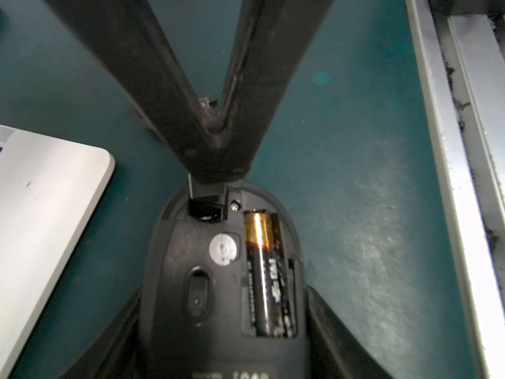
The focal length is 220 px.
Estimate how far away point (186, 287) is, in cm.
6.7
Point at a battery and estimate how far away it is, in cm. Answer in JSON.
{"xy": [270, 313], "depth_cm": 6.7}
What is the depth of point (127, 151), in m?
0.147
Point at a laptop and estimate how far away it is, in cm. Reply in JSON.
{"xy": [5, 187], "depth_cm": 14.5}
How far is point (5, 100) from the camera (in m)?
0.195
